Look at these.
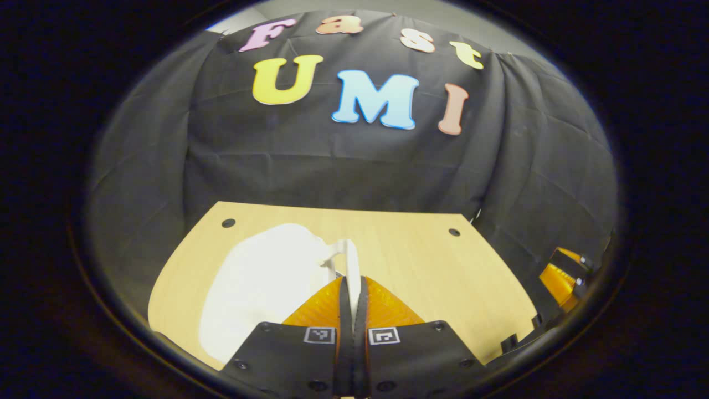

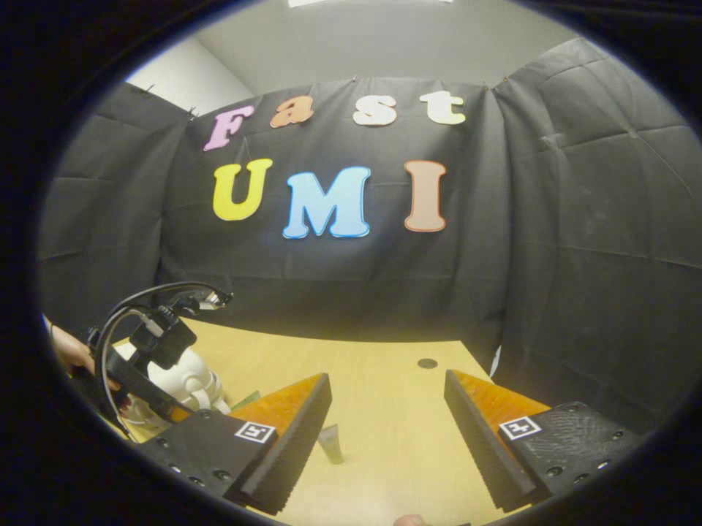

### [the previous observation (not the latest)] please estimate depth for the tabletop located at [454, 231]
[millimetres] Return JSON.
{"estimate_mm": 694}

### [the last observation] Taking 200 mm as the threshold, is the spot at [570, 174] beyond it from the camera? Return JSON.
{"estimate": true}

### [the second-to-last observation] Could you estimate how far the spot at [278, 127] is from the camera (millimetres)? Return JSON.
{"estimate_mm": 763}

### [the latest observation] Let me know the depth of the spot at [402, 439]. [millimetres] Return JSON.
{"estimate_mm": 288}

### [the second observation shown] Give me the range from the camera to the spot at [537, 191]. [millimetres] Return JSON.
{"estimate_mm": 588}

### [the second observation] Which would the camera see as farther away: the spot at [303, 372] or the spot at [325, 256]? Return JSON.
{"estimate": "spot at [325, 256]"}

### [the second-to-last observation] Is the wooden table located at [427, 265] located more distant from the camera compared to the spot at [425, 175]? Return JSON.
{"estimate": false}

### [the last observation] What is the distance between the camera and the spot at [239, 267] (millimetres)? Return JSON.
{"estimate_mm": 900}

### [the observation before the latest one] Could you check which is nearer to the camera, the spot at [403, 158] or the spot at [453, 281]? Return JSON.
{"estimate": "spot at [453, 281]"}

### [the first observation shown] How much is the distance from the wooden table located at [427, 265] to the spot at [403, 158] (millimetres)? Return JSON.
{"estimate_mm": 621}

